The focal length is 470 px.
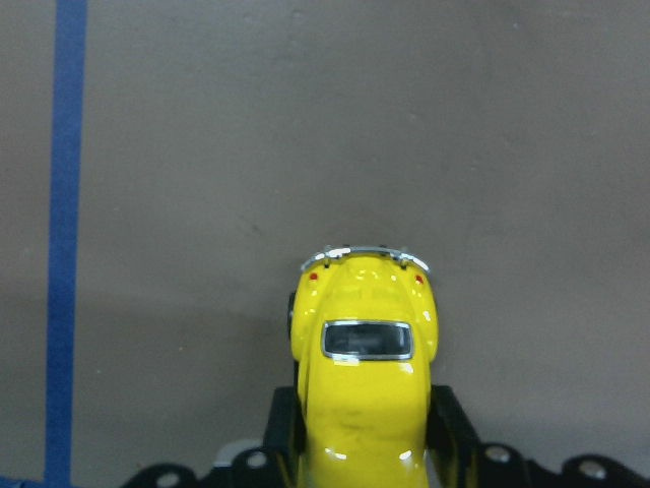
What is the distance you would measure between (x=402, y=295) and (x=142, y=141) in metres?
0.100

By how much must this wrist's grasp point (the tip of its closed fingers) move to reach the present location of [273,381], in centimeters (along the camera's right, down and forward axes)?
(-3.1, -0.7, 1.3)

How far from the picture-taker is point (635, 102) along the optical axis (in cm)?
15.2

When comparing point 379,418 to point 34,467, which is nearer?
point 379,418

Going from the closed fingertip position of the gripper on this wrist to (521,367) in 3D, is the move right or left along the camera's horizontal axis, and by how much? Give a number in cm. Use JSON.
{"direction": "right", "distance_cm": 5.8}

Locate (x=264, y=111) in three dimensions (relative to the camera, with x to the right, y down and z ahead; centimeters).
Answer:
(-2.1, -4.4, 15.6)

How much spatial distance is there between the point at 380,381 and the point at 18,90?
0.495ft

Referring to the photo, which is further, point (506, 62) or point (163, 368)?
point (163, 368)

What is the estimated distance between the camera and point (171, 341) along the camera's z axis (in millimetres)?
171

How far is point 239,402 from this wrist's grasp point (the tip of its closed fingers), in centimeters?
4.7

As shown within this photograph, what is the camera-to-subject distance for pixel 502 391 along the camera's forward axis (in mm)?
171

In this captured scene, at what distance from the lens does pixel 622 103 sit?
152 millimetres

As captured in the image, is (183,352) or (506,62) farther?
(183,352)

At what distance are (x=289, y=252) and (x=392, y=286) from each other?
0.130 feet

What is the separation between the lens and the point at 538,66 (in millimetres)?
151

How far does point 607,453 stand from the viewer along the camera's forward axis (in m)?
0.174

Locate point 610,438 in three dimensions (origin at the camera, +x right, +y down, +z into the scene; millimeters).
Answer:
(104, 72, 173)

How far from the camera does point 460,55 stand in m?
0.151

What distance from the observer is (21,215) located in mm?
165

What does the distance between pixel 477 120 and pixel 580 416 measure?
0.113 m

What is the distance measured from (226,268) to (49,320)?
0.069 metres

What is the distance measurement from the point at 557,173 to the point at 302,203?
0.281ft

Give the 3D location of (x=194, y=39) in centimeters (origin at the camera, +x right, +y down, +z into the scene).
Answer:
(-4.3, -6.6, 15.3)

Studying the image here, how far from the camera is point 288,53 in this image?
153 mm

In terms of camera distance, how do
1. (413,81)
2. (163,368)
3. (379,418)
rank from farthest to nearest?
(163,368) > (413,81) > (379,418)

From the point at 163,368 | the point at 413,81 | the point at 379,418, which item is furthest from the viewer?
the point at 163,368

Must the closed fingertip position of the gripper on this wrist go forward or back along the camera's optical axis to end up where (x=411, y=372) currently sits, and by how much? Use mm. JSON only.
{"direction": "back", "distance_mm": 24}
